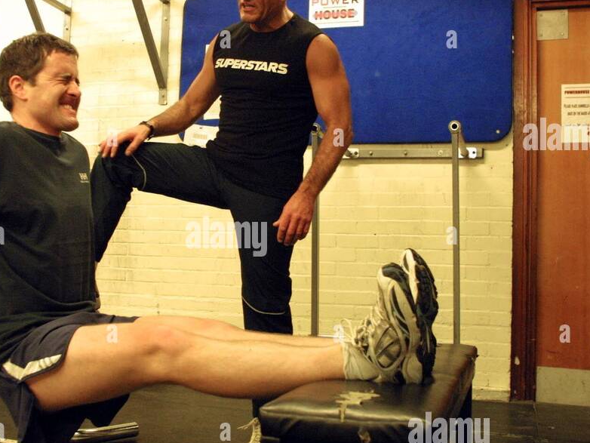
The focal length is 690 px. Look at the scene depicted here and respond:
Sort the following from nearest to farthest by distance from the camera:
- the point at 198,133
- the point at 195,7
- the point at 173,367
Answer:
the point at 173,367, the point at 198,133, the point at 195,7

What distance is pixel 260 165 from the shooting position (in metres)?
2.34

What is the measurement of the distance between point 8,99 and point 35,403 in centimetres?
84

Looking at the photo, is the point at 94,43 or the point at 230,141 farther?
the point at 94,43

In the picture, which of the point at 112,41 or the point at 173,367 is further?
the point at 112,41

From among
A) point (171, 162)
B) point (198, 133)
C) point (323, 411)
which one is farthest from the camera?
point (198, 133)

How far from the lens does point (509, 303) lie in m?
3.74

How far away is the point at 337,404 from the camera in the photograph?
1251mm

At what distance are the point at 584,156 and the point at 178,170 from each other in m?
2.35

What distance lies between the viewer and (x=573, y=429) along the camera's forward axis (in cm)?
303

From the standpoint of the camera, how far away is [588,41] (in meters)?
3.81

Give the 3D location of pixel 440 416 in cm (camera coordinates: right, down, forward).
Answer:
(26, 35, 127)

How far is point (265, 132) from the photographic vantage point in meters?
2.39

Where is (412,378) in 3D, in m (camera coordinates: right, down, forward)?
(0.24, 0.33, 1.46)

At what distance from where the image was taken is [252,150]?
7.72 feet

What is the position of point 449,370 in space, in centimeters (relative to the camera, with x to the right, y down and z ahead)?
(35, 35, 162)

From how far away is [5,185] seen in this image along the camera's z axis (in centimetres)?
166

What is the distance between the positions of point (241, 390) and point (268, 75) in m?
1.25

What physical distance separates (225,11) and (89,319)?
9.53ft

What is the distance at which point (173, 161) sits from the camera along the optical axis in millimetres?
2370

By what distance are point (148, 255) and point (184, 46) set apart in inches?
50.7

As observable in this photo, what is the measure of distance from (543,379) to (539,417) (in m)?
0.49

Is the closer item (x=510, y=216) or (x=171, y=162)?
(x=171, y=162)
